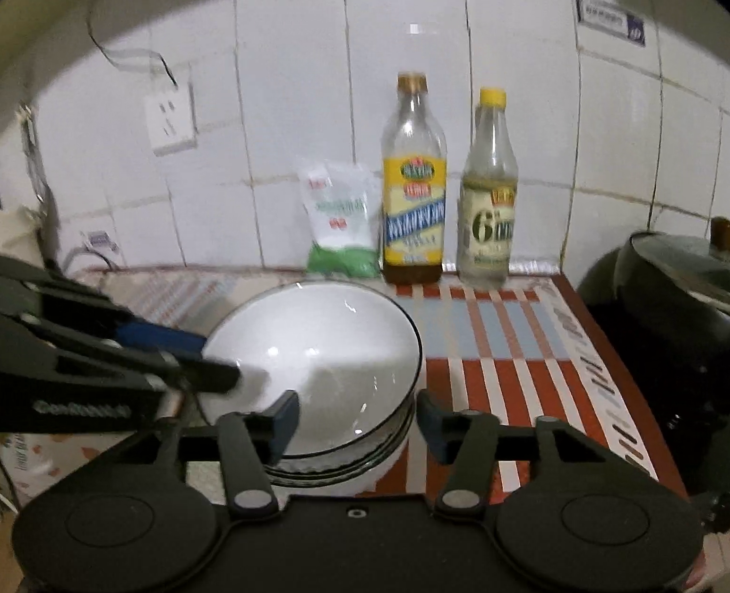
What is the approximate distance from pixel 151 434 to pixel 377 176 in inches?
16.44

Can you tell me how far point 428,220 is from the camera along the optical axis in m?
0.410

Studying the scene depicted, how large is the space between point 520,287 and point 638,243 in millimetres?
175

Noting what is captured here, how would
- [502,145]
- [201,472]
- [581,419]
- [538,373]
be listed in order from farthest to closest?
1. [502,145]
2. [538,373]
3. [581,419]
4. [201,472]

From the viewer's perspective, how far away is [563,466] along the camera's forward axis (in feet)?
0.197

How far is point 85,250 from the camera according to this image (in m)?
0.563

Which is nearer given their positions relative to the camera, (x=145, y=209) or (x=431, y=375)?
(x=431, y=375)

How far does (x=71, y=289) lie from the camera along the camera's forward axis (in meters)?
0.134

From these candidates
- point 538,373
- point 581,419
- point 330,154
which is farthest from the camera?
point 330,154

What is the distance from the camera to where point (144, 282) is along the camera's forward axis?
50.8cm

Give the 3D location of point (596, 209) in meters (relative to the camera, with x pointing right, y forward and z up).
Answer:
(0.337, 0.424, 0.132)

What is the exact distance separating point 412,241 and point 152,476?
1.293 ft

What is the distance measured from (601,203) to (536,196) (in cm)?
11.0

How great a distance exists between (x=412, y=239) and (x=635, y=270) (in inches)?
10.69

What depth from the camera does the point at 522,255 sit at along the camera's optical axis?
0.478 m

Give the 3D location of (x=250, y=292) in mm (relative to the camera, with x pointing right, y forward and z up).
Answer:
(-152, 453, 6)

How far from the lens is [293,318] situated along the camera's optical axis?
22.2 centimetres

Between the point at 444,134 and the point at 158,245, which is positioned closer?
the point at 444,134

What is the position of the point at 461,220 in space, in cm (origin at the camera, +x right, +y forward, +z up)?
(12.1, 42.4, 9.6)

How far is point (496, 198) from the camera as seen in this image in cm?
37.6

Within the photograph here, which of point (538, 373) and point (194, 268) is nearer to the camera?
point (538, 373)

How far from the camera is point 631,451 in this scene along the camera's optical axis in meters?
0.203

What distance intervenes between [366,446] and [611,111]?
516mm
